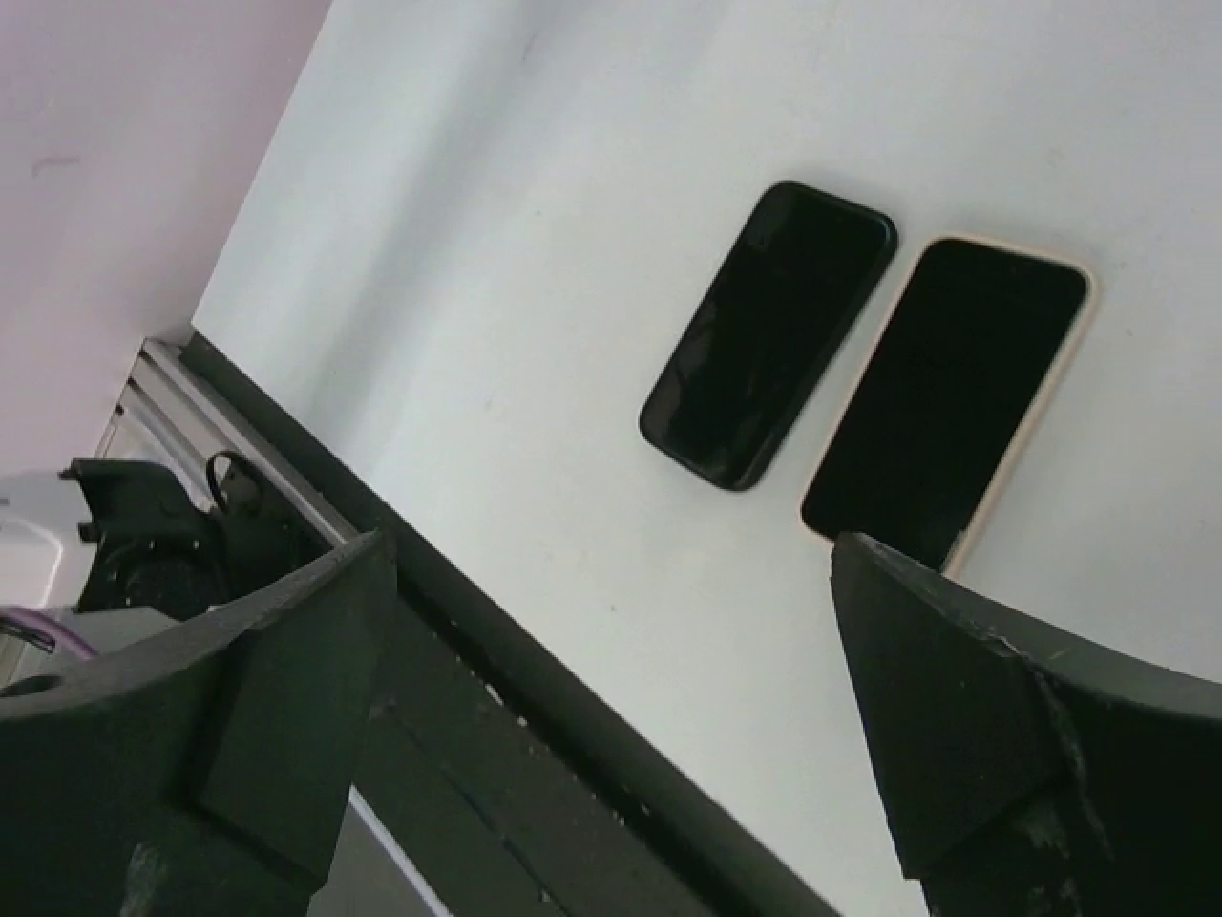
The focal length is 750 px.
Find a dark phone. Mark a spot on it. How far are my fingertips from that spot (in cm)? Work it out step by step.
Where the fingertips would meet: pixel (613, 548), depth ≈ 14.9 cm
Dark phone: pixel (804, 266), depth ≈ 36.6 cm
Ahead = object depth - fingertip depth = 36.6 - 14.9 = 21.7 cm
Right of the fingertips ≈ 9.2 cm
Down from the fingertips ≈ -11.4 cm
Distance = sqrt(ahead^2 + right^2 + down^2) = sqrt(21.7^2 + 9.2^2 + (-11.4)^2) = 26.2 cm
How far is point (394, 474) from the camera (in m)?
0.510
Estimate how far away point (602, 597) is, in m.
0.410
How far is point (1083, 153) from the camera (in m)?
0.317
